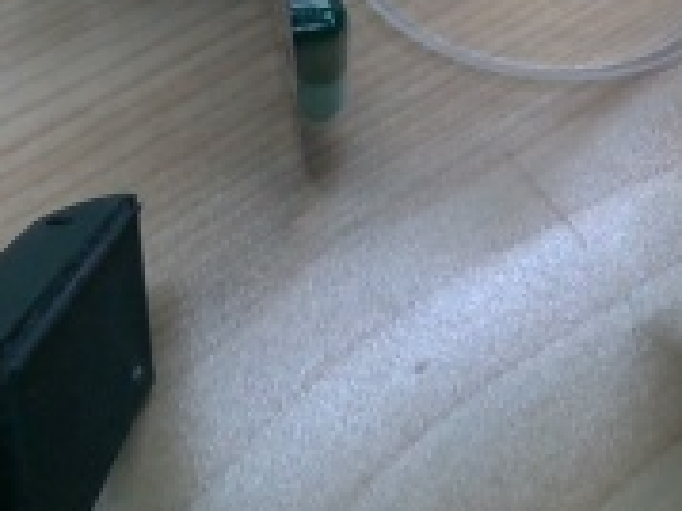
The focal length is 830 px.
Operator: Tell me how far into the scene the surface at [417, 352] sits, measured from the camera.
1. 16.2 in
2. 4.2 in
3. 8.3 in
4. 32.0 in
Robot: 2
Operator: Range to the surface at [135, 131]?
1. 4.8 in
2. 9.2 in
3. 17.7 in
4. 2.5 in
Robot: 1
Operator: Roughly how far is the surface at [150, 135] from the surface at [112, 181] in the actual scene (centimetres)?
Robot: 0.9 cm
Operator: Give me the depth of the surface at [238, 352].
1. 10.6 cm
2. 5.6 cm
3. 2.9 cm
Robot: 1
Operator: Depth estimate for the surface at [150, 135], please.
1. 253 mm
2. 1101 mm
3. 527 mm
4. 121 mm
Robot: 4
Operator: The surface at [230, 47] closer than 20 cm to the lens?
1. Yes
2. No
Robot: 1
